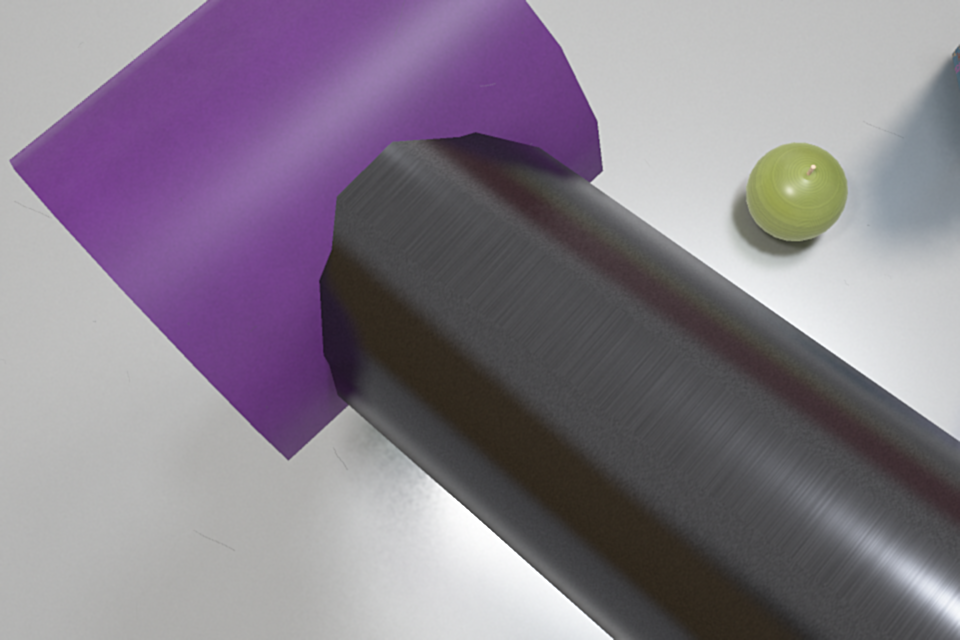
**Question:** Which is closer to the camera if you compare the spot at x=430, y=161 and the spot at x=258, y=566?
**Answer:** the spot at x=430, y=161

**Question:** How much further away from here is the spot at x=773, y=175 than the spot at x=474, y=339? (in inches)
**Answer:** 18.7 inches

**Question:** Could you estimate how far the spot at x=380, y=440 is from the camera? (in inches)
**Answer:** 26.5 inches

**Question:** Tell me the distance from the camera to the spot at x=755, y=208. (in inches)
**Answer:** 26.6 inches

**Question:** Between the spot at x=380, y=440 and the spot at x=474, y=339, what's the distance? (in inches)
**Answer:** 19.5 inches

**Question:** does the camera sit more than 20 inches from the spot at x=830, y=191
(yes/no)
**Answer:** yes

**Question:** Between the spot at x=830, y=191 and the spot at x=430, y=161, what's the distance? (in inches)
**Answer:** 20.0 inches

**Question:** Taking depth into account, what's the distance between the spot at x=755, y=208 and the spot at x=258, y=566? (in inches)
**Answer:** 14.5 inches

